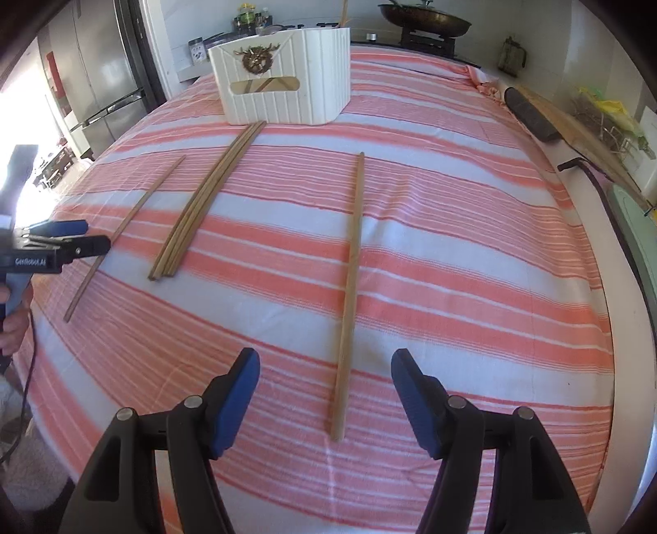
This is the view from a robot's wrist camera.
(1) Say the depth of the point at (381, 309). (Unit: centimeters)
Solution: 14.1
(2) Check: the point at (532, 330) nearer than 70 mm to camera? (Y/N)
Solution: N.
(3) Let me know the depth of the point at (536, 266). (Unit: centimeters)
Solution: 14.8
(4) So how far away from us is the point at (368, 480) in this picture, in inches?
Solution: 3.7
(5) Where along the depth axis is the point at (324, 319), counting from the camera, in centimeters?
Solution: 14.0
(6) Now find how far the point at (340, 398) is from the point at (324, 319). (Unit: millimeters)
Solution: 44
